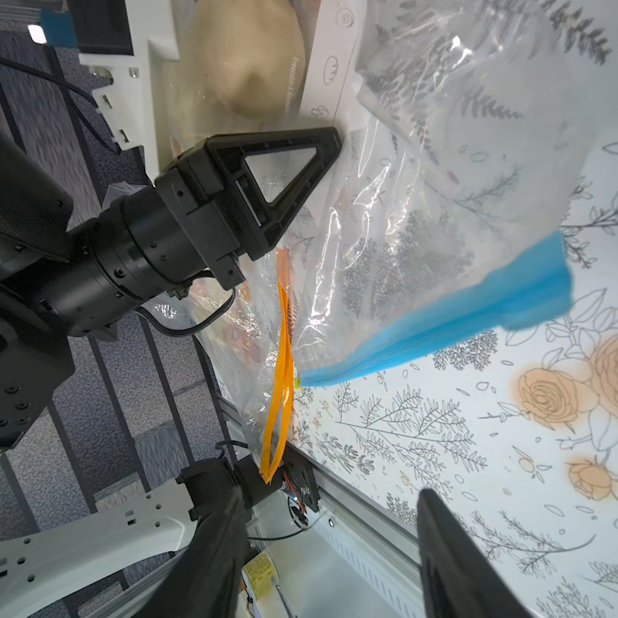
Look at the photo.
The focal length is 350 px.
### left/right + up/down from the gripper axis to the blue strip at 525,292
9.0 cm to the right / 2.4 cm up

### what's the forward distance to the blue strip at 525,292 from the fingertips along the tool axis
8.4 cm

